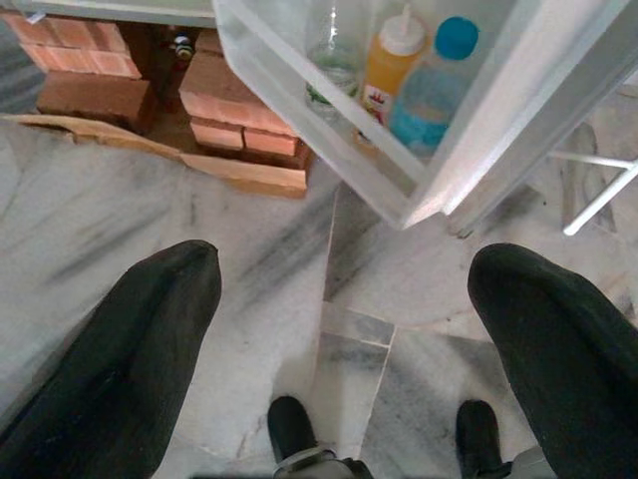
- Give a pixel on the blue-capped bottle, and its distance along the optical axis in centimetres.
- (429, 94), 34.8 cm
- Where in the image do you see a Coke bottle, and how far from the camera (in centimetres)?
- can't see any Coke bottle
